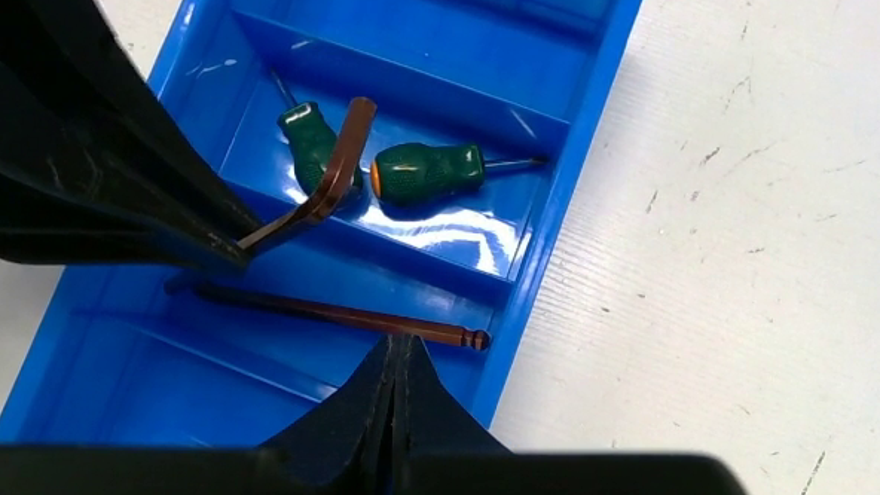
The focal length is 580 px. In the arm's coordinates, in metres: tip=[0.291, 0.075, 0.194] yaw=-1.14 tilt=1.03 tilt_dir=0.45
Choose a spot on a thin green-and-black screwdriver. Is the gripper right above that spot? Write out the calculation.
Thin green-and-black screwdriver: at (303, 127)
Spot straight below the gripper: (426, 358)
Offset right in the image ~ -0.065 m
Offset up in the image ~ 0.122 m
Image right, in the arm's axes = (cos(yaw), sin(yaw)) = (cos(-1.14), sin(-1.14)) = (0.418, -0.909)
Image up, in the arm's axes = (-sin(yaw), cos(yaw)) = (0.909, 0.418)
Move = offset right * image right + offset up * image up = -0.065 * (0.418, -0.909) + 0.122 * (0.909, 0.418) = (0.084, 0.110) m
Goal = tip + move = (0.291, 0.075) + (0.084, 0.110) = (0.375, 0.185) m
Distance to move = sqrt(0.084**2 + 0.110**2) = 0.138 m
Lined up (within 0.02 m)? 0.138 >= 0.02, so no
